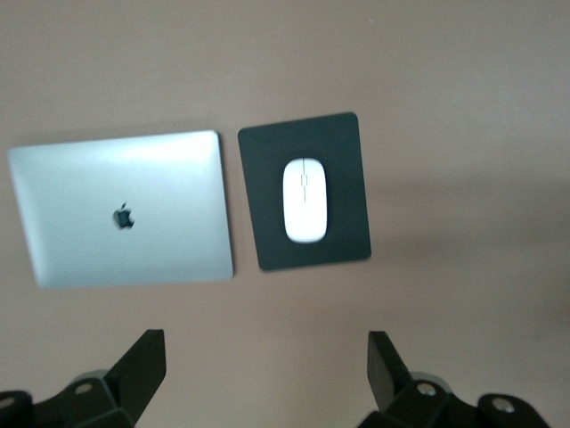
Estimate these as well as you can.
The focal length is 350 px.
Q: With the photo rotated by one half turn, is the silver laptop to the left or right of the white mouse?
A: right
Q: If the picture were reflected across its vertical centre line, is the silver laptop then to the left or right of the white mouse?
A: right
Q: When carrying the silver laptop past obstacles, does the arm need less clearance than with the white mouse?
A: no
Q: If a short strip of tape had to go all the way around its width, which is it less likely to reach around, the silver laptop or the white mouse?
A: the silver laptop
